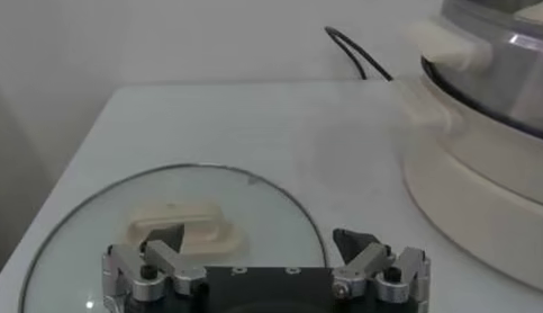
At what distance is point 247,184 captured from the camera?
43.9 centimetres

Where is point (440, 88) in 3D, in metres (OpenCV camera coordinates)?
(0.150, -0.061, 0.342)

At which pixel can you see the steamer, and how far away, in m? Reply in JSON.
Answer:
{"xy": [531, 60], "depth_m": 0.274}

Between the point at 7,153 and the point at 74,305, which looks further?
the point at 7,153

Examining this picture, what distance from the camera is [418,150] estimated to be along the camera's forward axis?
416 mm

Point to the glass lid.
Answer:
(105, 240)

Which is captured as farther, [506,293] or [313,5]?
[313,5]

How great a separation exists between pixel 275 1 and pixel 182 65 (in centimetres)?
19.1

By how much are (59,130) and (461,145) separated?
0.670m

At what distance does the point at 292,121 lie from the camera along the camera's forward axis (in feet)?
1.862

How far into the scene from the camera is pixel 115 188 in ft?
1.384

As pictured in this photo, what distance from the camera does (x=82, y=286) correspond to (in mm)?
319

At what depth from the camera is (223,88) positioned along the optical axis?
2.122 ft

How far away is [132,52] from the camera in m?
0.611

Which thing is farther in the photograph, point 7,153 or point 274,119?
point 7,153

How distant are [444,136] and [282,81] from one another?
0.370 metres

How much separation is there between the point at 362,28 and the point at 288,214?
38.2 centimetres

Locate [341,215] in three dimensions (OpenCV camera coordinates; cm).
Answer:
(7.5, 6.4, 41.4)

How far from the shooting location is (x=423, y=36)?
31.5 centimetres
